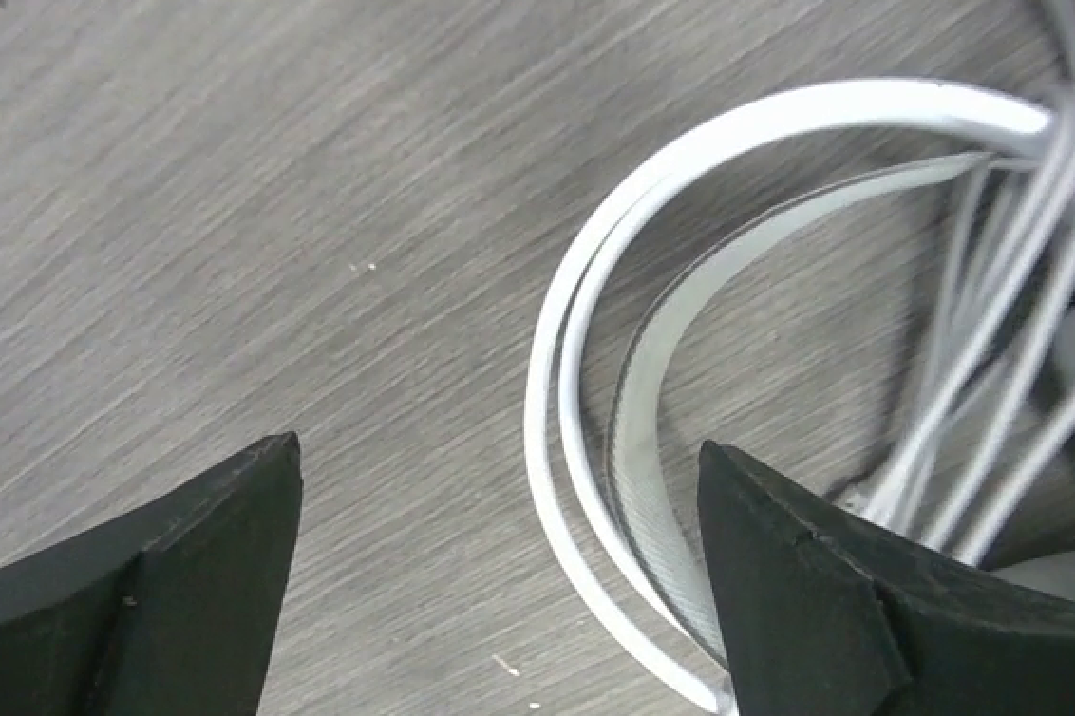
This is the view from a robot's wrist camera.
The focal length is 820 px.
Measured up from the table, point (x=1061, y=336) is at 2.3 in.
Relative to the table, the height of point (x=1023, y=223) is 2.2 in.
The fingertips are 4.5 in off the table.
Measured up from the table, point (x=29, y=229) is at 0.0 in.
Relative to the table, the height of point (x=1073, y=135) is 2.1 in.
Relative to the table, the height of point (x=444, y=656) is 0.0 in.
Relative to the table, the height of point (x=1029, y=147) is 2.0 in.
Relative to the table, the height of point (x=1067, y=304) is 2.2 in.
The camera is 9.9 in above the table.
